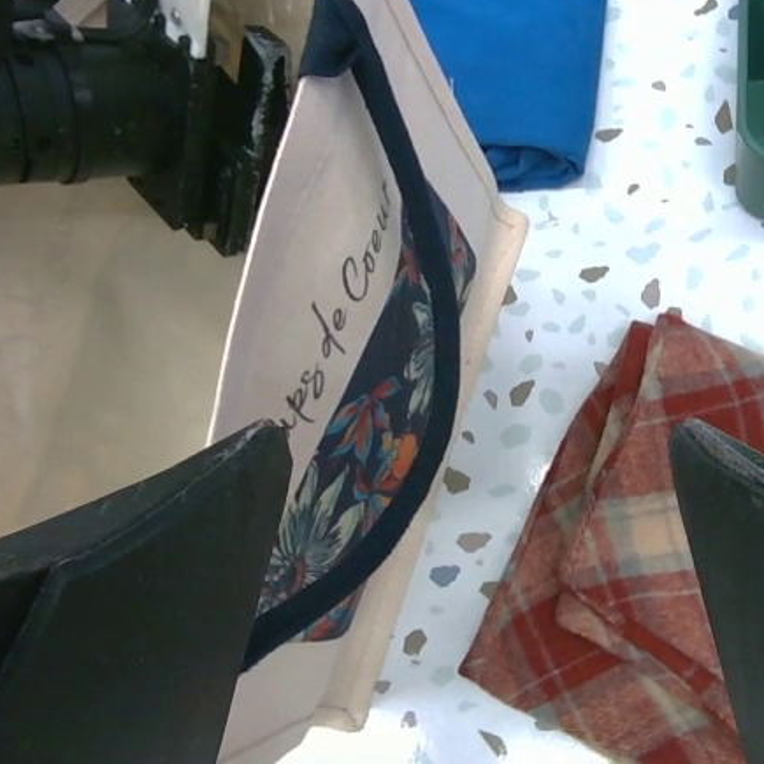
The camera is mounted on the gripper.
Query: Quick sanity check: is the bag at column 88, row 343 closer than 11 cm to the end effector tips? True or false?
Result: False.
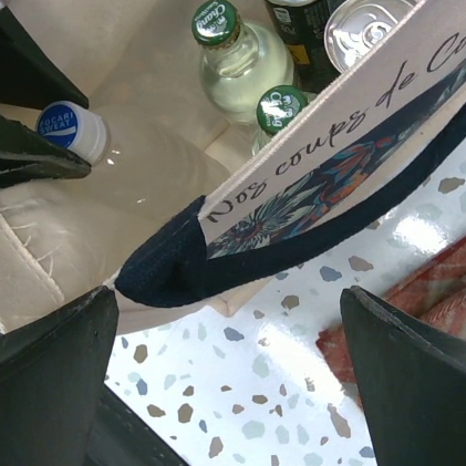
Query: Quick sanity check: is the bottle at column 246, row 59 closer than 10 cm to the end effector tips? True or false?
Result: False.
